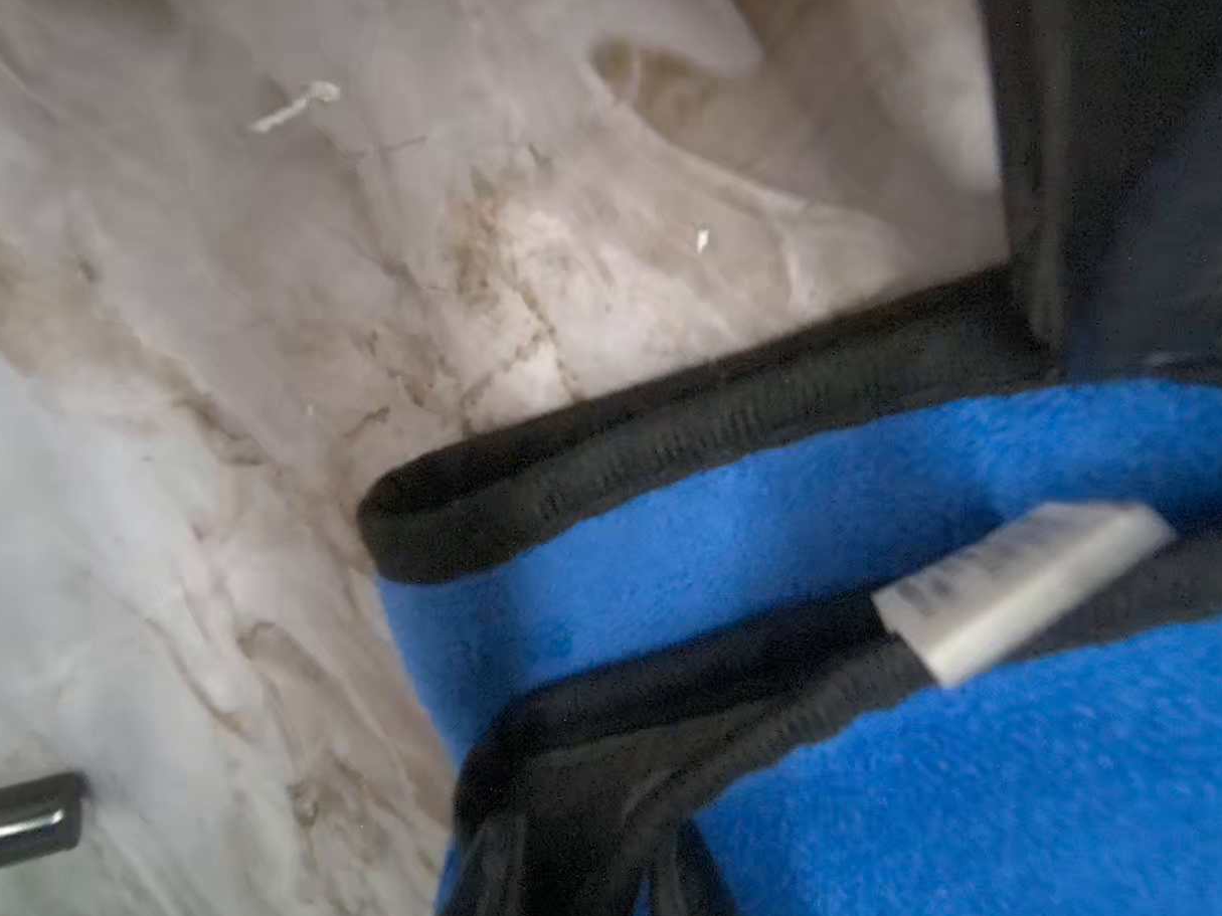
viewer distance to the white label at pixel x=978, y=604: 8.1cm
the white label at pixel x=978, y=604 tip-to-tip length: 3.1cm
